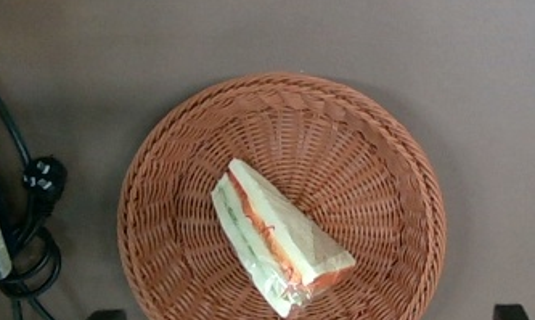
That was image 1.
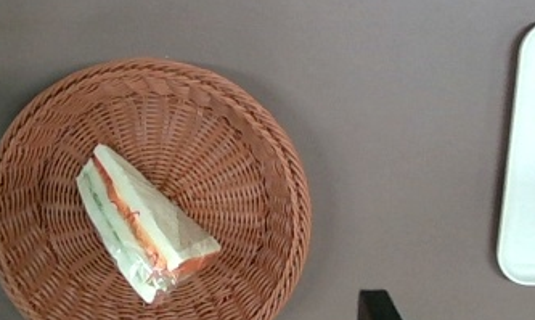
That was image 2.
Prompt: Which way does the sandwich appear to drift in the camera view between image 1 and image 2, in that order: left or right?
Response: left

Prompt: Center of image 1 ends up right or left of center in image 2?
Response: left

